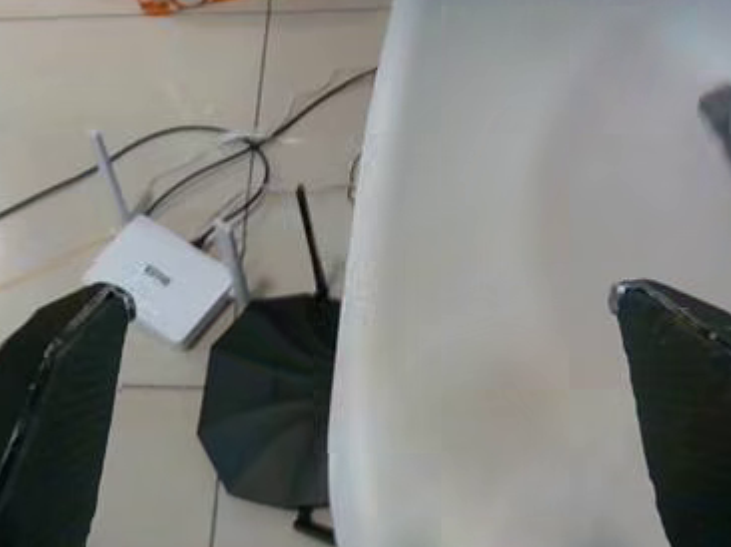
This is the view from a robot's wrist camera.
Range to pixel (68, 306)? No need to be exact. 10 centimeters
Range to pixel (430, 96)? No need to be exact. 46 centimeters
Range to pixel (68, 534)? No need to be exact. 9 centimeters
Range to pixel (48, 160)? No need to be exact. 98 centimeters
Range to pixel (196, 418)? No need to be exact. 84 centimeters
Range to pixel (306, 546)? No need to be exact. 78 centimeters
